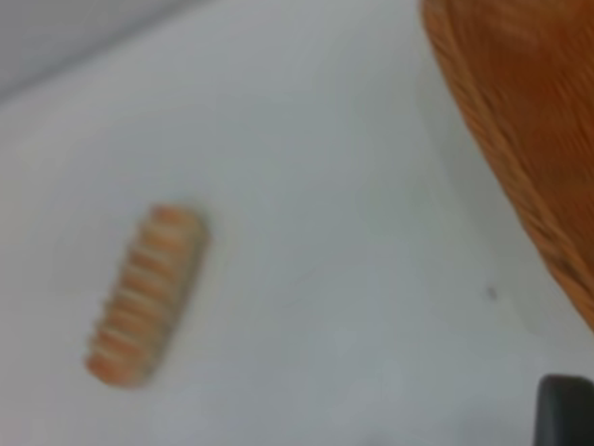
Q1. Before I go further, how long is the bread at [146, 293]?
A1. Probably 14.4 centimeters.

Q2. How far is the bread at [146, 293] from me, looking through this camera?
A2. It's roughly 59.3 centimeters from the lens.

